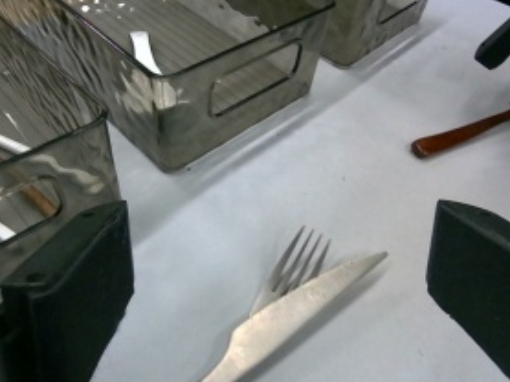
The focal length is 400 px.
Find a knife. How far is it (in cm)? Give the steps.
Location: (261, 335)
Opposite edges: (259, 312), (283, 342)
Apparent size = √((283 - 259)² + (342 - 312)²) = 38 px
True size ≈ 1.8 cm
Distance from the camera = focal length × true size / apparent size = 400 × 1.8 / 38 = 18.9 cm
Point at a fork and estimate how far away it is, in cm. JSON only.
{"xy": [285, 278], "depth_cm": 22.3}
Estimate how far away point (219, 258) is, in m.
0.229
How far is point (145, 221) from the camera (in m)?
0.239
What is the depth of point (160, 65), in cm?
33.4
